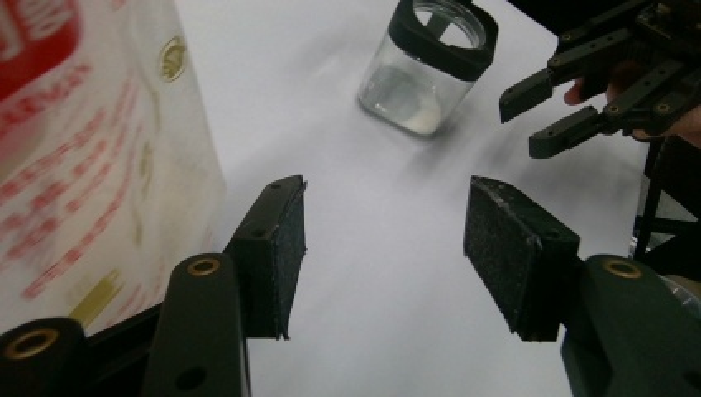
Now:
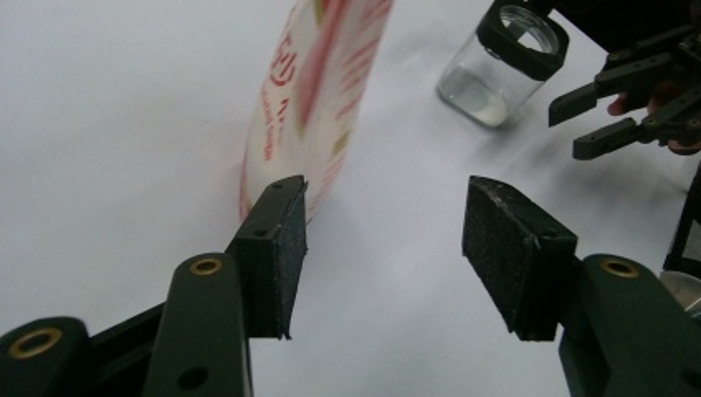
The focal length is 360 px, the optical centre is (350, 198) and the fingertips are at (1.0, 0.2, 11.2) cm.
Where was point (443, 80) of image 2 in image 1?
[364, 87]
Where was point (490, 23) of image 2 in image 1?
[403, 22]
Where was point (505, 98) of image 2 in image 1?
[439, 98]
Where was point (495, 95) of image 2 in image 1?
[427, 96]
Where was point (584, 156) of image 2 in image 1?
[542, 154]
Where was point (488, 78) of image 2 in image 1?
[419, 75]
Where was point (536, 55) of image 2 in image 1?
[460, 53]
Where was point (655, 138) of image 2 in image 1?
[619, 128]
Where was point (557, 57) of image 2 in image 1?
[486, 52]
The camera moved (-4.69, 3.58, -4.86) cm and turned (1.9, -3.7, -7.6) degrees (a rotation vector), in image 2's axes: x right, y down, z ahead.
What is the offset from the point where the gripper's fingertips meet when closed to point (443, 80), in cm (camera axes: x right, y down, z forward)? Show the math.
Match in image 1: (364, 87)
Lens distortion: small
Without the rotation = (364, 87) rotated by (-1.9, 3.7, 7.6) degrees = (401, 104)
Shift in x = 401 - 443 = -42 px
Pixels from centre = 401 - 350 = 51 px
Depth = (focal length × move right - pixels from centre × move ahead) / shift = (360 × (-4.69) - 51 × (-4.86)) / (-42) = (-1688.4 - (-247.86)) / (-42) = -1440.54 / (-42) = 34.3 cm
Right of the camera ≈ 8.9 cm
Down from the camera ≈ -11.4 cm
From the fingertips = (right, down, depth) - fingertips = (8.9, -11.4, 34.3) - (1.0, 0.2, 11.2) = (7.9, -11.6, 23.1) cm
Between the fingers? no
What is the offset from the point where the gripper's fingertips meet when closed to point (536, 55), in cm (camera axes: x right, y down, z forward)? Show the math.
Match in image 1: (460, 53)
Lens distortion: small
Without the rotation = (460, 53) rotated by (-1.9, 3.7, 7.6) degrees = (502, 81)
Shift in x = 502 - 536 = -34 px
Pixels from centre = 502 - 350 = 152 px
Depth = (focal length × move right - pixels from centre × move ahead) / shift = (360 × (-4.69) - 152 × (-4.86)) / (-34) = (-1688.4 - (-738.72)) / (-34) = -949.68 / (-34) = 27.9 cm
Right of the camera ≈ 14.5 cm
Down from the camera ≈ -11.3 cm
From the fingertips = (right, down, depth) - fingertips = (14.5, -11.3, 27.9) - (1.0, 0.2, 11.2) = (13.5, -11.5, 16.7) cm
Between the fingers? no
